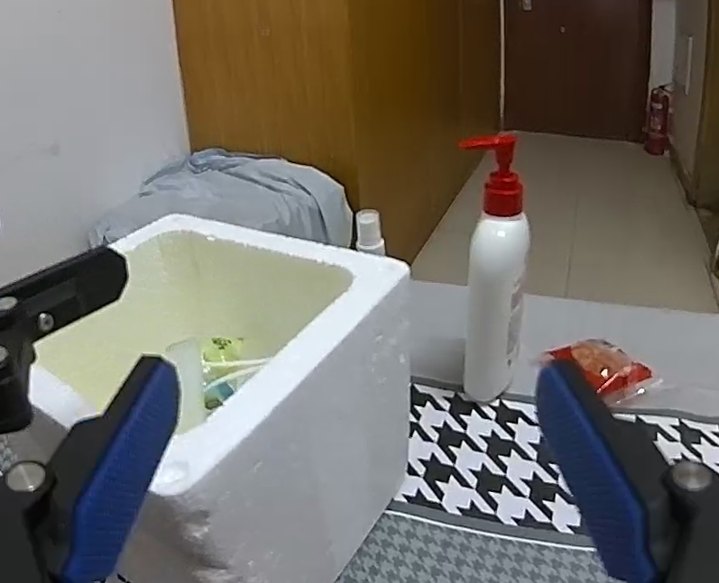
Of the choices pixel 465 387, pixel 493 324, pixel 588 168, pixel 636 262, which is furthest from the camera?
pixel 588 168

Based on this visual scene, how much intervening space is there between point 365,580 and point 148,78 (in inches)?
60.20

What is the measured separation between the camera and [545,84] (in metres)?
3.457

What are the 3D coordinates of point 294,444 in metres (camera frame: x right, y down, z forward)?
(-0.025, 0.061, 0.213)

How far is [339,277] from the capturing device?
28.8 centimetres

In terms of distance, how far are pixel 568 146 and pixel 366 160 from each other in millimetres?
2338

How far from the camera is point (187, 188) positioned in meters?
1.508

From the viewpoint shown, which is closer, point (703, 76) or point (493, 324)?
point (493, 324)

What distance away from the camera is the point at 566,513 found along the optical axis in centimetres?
31.7

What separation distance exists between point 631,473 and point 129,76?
1.596 m

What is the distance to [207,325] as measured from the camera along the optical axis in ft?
1.198

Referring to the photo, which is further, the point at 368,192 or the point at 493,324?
the point at 368,192

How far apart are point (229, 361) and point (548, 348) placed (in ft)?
0.911

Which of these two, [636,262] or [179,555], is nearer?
[179,555]

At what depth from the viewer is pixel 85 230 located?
1.354 meters

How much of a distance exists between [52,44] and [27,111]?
18.1 cm

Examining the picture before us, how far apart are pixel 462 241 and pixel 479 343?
1.950m

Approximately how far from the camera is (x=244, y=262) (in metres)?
0.321

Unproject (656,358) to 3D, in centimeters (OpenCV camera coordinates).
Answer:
(25.7, 6.5, 43.1)

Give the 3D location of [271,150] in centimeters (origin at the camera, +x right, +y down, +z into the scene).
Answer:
(-26.3, -41.4, 158.9)

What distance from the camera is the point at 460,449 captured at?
1.241 feet

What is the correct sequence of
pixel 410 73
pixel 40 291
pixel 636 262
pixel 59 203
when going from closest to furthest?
pixel 40 291 < pixel 59 203 < pixel 410 73 < pixel 636 262

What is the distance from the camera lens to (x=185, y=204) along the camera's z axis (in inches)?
55.93
